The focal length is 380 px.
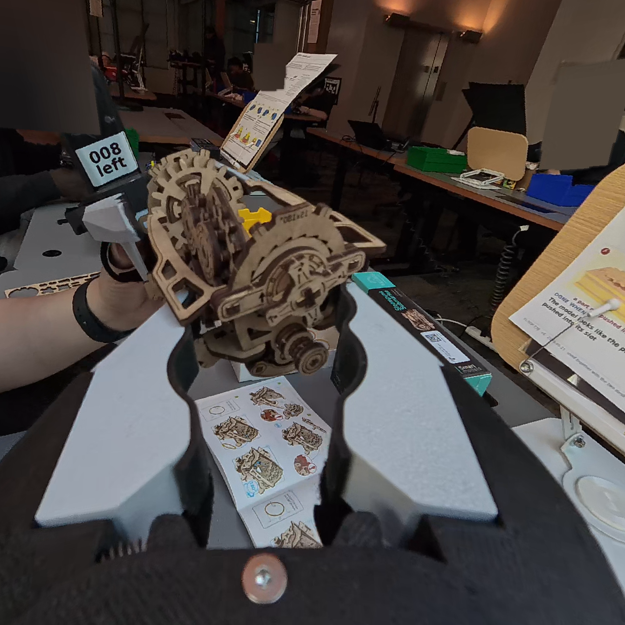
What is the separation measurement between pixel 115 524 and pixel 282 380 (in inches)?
18.62

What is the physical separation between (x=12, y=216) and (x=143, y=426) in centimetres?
110.6

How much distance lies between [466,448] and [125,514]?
63 millimetres

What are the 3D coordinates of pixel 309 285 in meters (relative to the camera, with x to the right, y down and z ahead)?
(-0.002, -0.009, 0.119)

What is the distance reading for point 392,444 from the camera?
0.07 metres

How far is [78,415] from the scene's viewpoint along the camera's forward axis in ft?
0.24

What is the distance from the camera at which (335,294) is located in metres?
0.13

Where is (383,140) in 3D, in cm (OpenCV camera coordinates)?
(43.8, -110.2, 249.3)

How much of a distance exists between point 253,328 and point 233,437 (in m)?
0.33

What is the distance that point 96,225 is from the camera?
0.621ft

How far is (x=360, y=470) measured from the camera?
0.07m

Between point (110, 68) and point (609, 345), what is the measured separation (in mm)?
5617

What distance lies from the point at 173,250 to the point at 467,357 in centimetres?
29.0

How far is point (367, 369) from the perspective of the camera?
0.09 m

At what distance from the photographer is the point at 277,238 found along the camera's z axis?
0.11m

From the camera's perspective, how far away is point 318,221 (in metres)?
0.12

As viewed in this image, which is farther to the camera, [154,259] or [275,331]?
[154,259]

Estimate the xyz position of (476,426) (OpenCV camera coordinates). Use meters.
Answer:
(0.033, 0.023, 0.081)

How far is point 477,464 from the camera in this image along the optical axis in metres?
0.07
